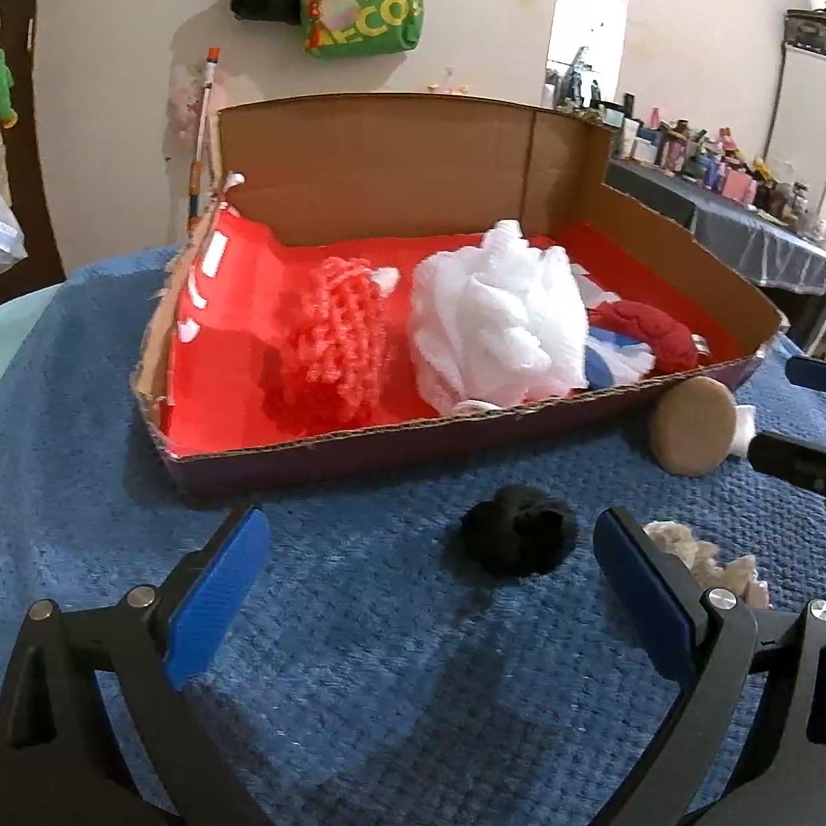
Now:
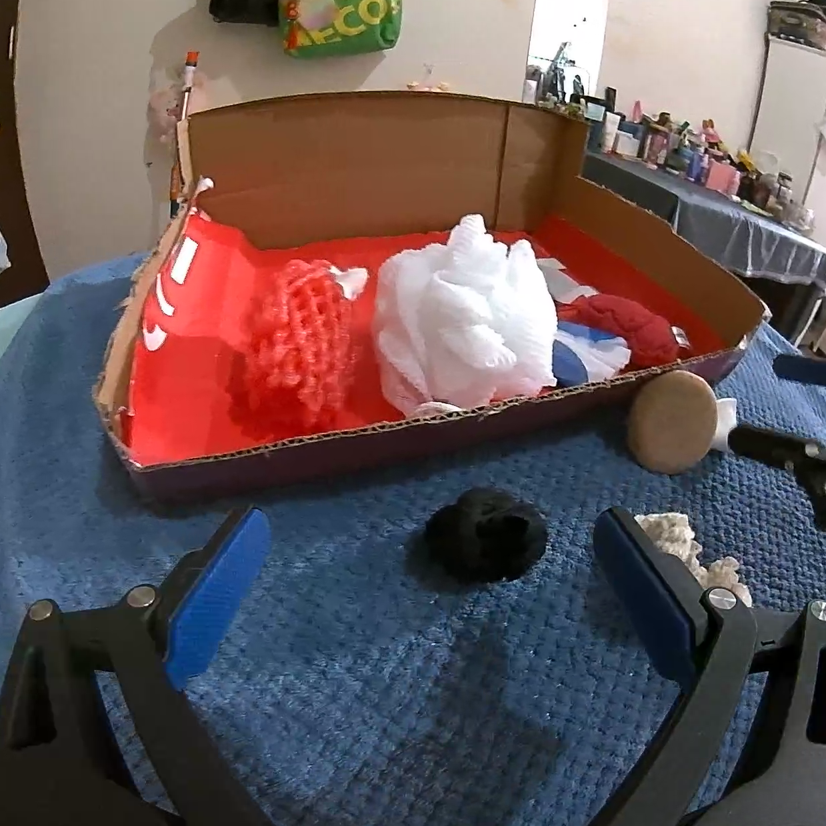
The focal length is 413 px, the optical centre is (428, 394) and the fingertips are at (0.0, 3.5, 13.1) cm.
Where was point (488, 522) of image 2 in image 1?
[525, 517]
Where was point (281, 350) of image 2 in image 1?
[321, 345]
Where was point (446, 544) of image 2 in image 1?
[482, 539]
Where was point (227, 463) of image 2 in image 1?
[267, 455]
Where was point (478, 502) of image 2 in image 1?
[514, 498]
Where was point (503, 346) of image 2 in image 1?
[539, 348]
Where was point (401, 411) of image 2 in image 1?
[437, 409]
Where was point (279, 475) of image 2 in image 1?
[321, 468]
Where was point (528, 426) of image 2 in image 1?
[562, 426]
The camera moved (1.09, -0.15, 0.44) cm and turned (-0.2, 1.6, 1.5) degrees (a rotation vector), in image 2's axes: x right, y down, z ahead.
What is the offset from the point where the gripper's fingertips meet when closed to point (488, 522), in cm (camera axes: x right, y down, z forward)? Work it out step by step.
In image 1: (525, 517)
Lens distortion: too large to triangulate
Depth by eye ≈ 13.6 cm
Right of the camera ≈ 2.1 cm
Down from the camera ≈ 4.4 cm
Offset = (right, down, depth) − fingertips = (2.1, 4.4, 13.6) − (0.0, 3.5, 13.1) = (2.1, 0.9, 0.5) cm
Between the fingers? maybe
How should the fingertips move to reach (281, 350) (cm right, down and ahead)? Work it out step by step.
In image 1: (321, 345)
Lens distortion: too large to triangulate
Depth by eye ≈ 15.9 cm
Right of the camera ≈ -6.0 cm
Down from the camera ≈ -1.8 cm
Offset = (right, down, depth) − fingertips = (-6.0, -1.8, 15.9) − (0.0, 3.5, 13.1) = (-6.0, -5.3, 2.8) cm
Between the fingers? no
